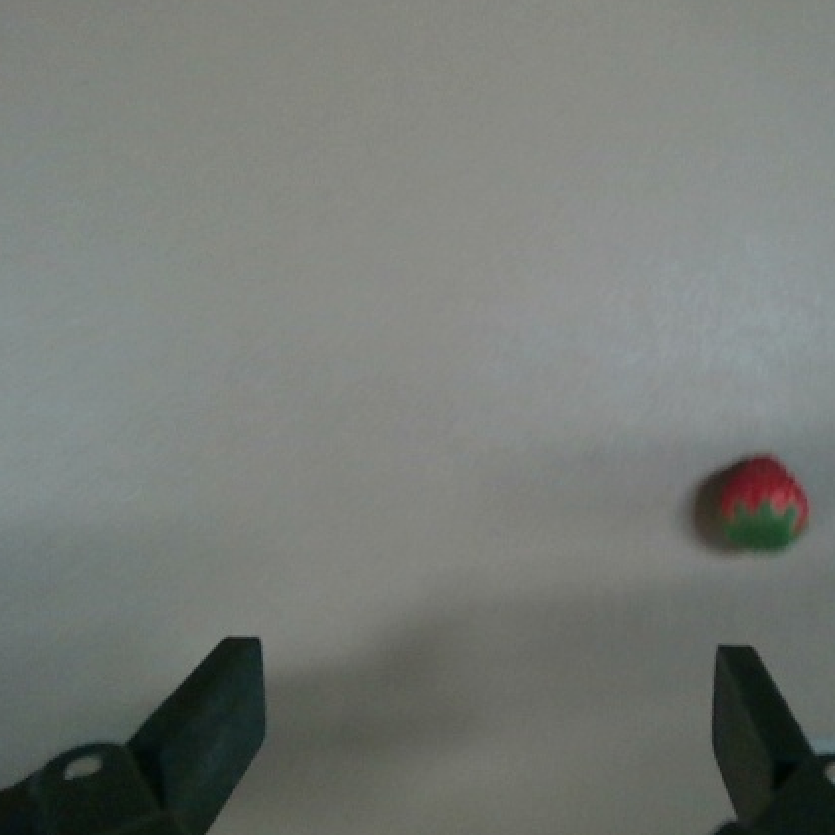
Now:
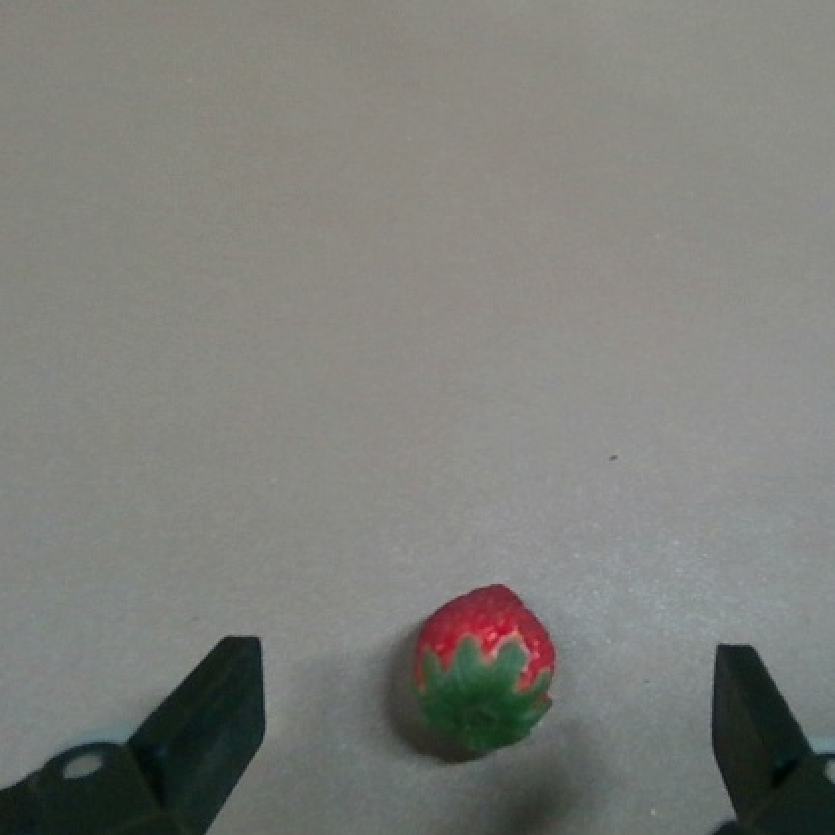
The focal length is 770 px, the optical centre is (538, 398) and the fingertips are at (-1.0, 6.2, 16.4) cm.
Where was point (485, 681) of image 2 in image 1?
[776, 526]
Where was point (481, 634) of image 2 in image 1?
[774, 497]
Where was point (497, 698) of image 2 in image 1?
[779, 536]
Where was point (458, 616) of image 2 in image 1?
[756, 482]
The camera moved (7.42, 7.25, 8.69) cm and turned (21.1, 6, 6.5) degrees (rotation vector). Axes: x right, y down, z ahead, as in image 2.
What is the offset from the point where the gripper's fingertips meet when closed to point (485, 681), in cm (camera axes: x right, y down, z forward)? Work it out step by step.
In image 1: (776, 526)
Lens distortion: small
Without the rotation = (776, 526) rotated by (-21.1, -6, -6.5) degrees = (747, 814)
Parallax in x = 747 - 485 = 262 px
Pixels from centre = 747 - 538 = 209 px
Depth = (focal length * move right - pixels from centre * move ahead) / parallax = (770 * 7.42 - 209 * 8.69) / 262 = (5713.4 - 1816.21) / 262 = 3897.19 / 262 = 14.9 cm
Right of the camera = (x - centre x) * depth / focal length = (485 - 538) * 14.9 / 770 = -1.0 cm
Down from the camera = (y - centre y) * depth / focal length = (681 - 398) * 14.9 / 770 = 5.5 cm
From the fingertips = (right, down, depth) - fingertips = (-1.0, 5.5, 14.9) - (-1.0, 6.2, 16.4) = (0.0, -0.7, -1.5) cm
Is that point where the fingertips would close? yes
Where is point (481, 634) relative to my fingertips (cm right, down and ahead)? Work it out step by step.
In image 1: (774, 497)
Lens distortion: small
Without the rotation = (774, 497) rotated by (-21.1, -6, -6.5) degrees = (737, 779)
Parallax in x = 737 - 481 = 256 px
Pixels from centre = 737 - 538 = 199 px
Depth = (focal length * move right - pixels from centre * move ahead) / parallax = (770 * 7.42 - 199 * 8.69) / 256 = (5713.4 - 1729.31) / 256 = 3984.09 / 256 = 15.6 cm
Right of the camera = (x - centre x) * depth / focal length = (481 - 538) * 15.6 / 770 = -1.2 cm
Down from the camera = (y - centre y) * depth / focal length = (634 - 398) * 15.6 / 770 = 4.8 cm
From the fingertips = (right, down, depth) - fingertips = (-1.2, 4.8, 15.6) - (-1.0, 6.2, 16.4) = (-0.2, -1.4, -0.8) cm
Is that point where the fingertips would close? maybe
